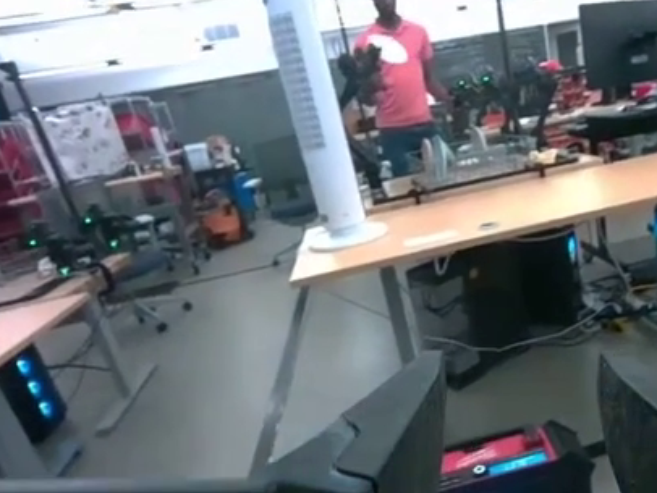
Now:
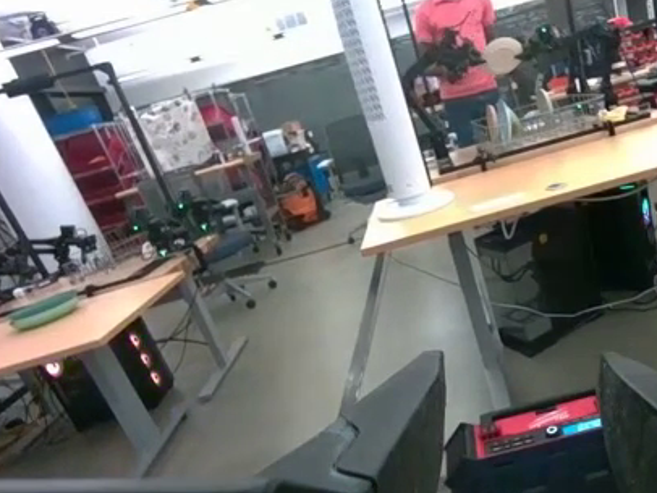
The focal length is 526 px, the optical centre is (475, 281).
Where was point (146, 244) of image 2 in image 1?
[44, 261]
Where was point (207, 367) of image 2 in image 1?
[108, 396]
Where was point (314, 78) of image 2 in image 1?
[243, 92]
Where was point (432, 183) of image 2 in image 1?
[366, 214]
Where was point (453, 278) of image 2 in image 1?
[382, 310]
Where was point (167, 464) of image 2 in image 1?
out of view
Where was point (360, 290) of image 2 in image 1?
[283, 316]
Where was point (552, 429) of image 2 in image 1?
[480, 468]
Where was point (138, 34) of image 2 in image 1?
[46, 30]
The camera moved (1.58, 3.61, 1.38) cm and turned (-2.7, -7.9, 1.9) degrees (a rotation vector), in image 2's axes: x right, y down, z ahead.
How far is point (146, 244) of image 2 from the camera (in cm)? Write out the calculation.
Same point in image 1: (44, 261)
Lens distortion: too large to triangulate
Depth by eye ≈ 278.2 cm
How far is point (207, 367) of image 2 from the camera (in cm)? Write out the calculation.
Same point in image 1: (108, 396)
Lens distortion: small
Corrected for the turn = (108, 396) rotated by (2.7, 7.9, -1.9) degrees = (213, 372)
Parallax in x = 213 - 207 = 6 px, too small to triangulate
Depth by eye ≈ 301.4 cm
